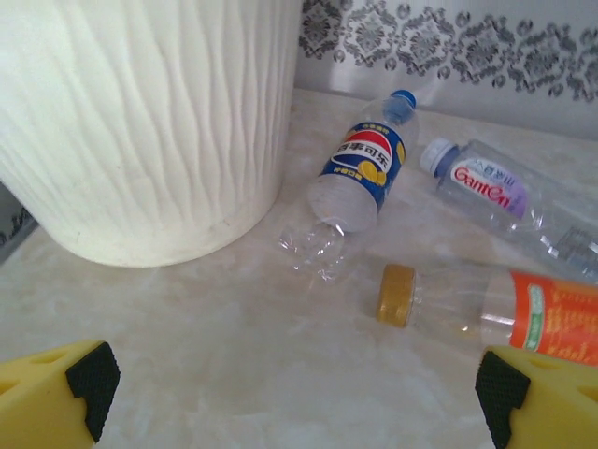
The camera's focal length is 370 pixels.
Query: Compute the distance along the gripper's forward axis from the finger tips to the orange-label bottle located at (555, 311).
Result: Looks like 92 millimeters.
Query: Find the left/right offset of the orange-label bottle located at (555, 311) relative to the tips of the gripper.
Result: Roughly 143 millimeters to the right for the orange-label bottle located at (555, 311).
Query: Report the distance the blue-labelled bottle located at (329, 222) lies ahead of the fingertips along the gripper's heading.
Result: 151 millimeters from the fingertips.
